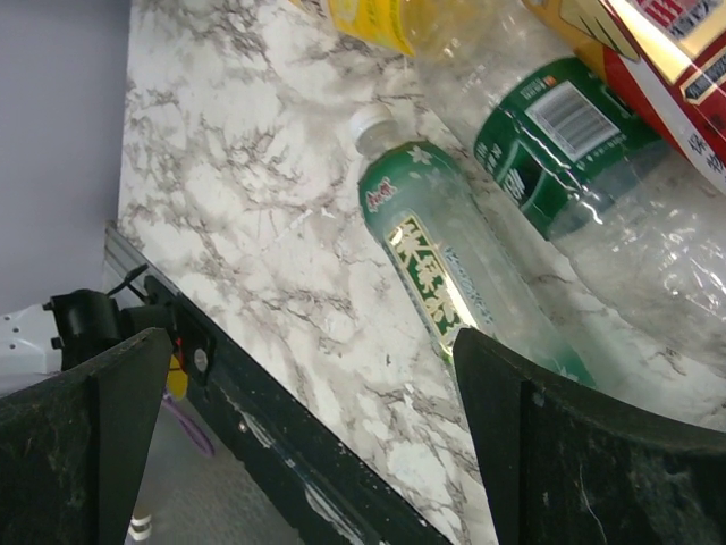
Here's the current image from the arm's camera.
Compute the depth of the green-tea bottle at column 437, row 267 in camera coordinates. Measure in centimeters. roughly 25.7cm
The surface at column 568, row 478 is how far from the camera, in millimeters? roughly 82mm
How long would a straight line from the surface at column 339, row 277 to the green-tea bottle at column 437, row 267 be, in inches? roughly 6.1in
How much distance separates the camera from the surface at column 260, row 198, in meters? roughly 0.474m
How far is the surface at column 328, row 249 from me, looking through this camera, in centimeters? roughly 40.8cm
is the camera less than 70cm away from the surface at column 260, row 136 yep
